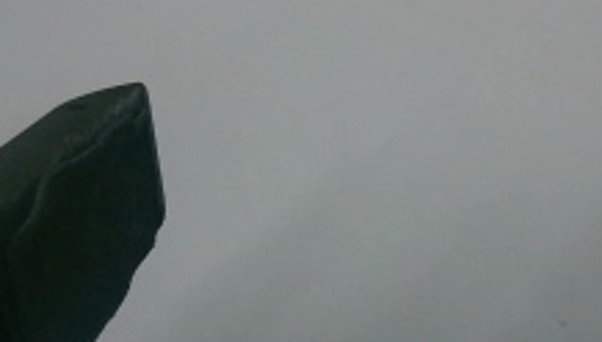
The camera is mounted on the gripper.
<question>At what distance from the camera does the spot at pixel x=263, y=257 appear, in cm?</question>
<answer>~17.6 centimeters</answer>
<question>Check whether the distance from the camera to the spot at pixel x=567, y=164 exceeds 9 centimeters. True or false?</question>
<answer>true</answer>
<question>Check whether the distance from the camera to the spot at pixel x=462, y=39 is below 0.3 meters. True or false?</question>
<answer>true</answer>
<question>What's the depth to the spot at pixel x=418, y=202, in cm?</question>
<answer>~17.5 centimeters</answer>
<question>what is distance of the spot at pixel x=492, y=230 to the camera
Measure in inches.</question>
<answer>~6.4 inches</answer>
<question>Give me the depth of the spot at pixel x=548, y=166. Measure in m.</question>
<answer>~0.171 meters</answer>
